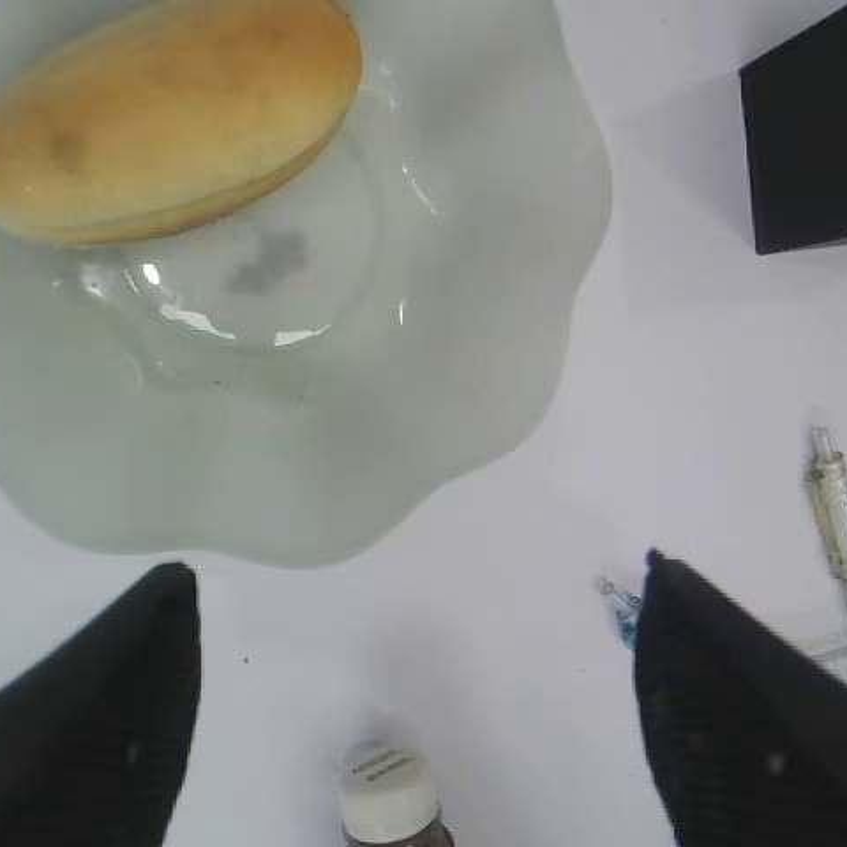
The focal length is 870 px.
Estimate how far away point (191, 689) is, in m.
0.11
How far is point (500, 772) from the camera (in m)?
0.33
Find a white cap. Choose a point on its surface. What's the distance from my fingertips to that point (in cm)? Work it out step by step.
Where the fingertips would meet: at (420, 622), depth ≈ 12.0 cm
White cap: at (389, 794), depth ≈ 27.8 cm
Ahead = object depth - fingertip depth = 27.8 - 12.0 = 15.8 cm
Right of the fingertips ≈ -0.7 cm
Down from the fingertips ≈ 9.6 cm
Total distance = √(ahead² + right² + down²) = √(15.8² + (-0.7)² + 9.6²) = 18.5 cm
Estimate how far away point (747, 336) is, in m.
0.34
